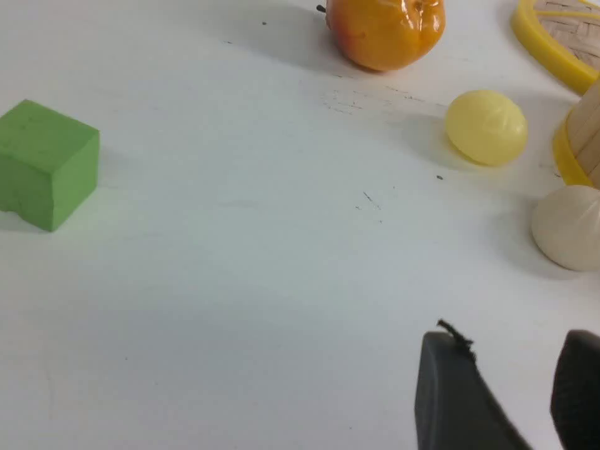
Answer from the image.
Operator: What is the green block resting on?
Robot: A white tabletop
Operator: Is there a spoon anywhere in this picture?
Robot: No, there is no spoon in view.
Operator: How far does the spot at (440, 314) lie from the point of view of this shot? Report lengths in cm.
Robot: 27.3
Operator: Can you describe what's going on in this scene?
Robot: A pale, scuffed tabletop holds a few objects, with a green block at the left and a shiny orange fruit-like object at the top. Near the right edge are a yellow rounded object, a cream-colored rounded one and some items with yellow rims. Dark gripper fingers reach in from the bottom right, and the middle of the table is mostly empty.
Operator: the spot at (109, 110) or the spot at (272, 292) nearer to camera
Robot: spot at (272, 292)
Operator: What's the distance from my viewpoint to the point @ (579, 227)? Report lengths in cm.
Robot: 31.4
